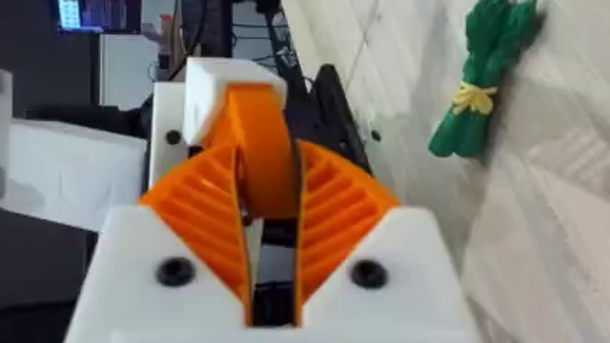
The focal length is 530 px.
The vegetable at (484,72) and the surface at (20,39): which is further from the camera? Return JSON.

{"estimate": "surface at (20,39)"}

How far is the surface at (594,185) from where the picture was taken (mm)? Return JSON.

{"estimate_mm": 262}

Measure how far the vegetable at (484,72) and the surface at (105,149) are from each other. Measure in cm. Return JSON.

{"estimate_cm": 21.7}

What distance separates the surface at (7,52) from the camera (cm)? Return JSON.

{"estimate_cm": 210.6}

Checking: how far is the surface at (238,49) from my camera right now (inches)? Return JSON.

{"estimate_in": 93.5}

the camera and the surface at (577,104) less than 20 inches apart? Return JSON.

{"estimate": true}

